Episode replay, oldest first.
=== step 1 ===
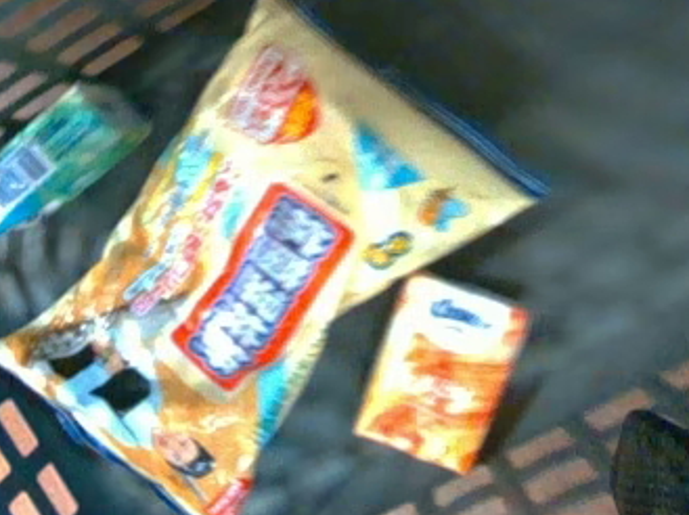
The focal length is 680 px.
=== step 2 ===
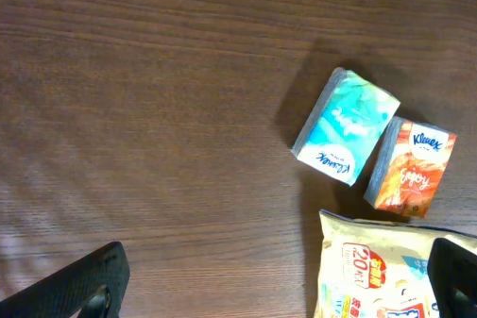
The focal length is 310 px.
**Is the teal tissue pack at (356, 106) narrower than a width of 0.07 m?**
Yes.

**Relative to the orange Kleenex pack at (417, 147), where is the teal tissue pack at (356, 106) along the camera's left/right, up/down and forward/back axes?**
0.050 m to the left / 0.030 m up / 0.014 m back.

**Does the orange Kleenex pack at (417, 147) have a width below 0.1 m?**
Yes.

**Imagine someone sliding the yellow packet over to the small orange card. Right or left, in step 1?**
Right.

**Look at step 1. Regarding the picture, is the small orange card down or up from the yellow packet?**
Down.

